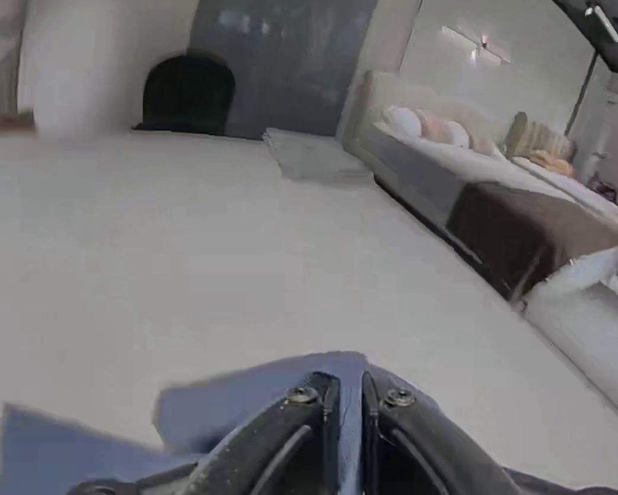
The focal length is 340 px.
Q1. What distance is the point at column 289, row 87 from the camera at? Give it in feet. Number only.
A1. 8.5

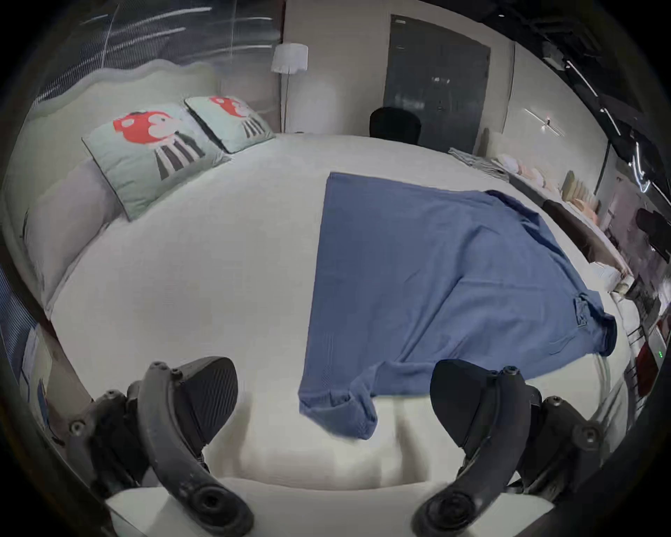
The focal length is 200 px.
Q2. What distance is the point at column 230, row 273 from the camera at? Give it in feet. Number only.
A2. 0.7

